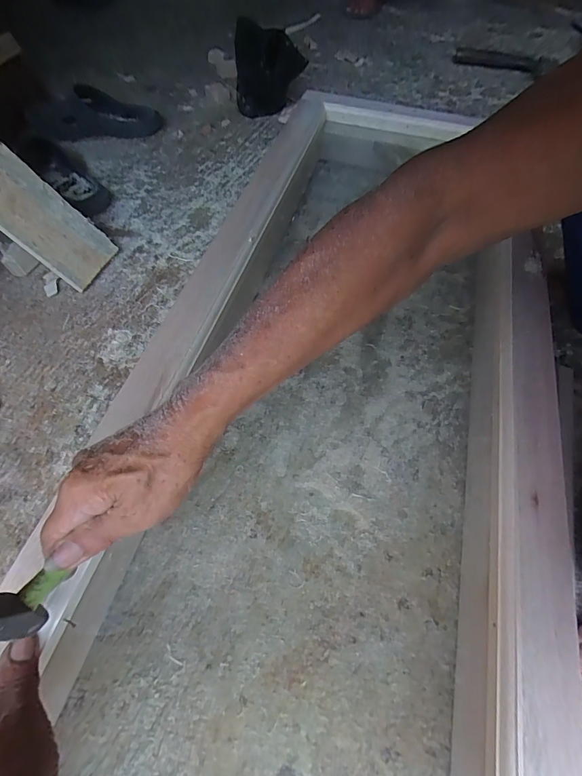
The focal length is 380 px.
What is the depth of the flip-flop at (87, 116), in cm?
82.6
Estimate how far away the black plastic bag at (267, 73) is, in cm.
81.8
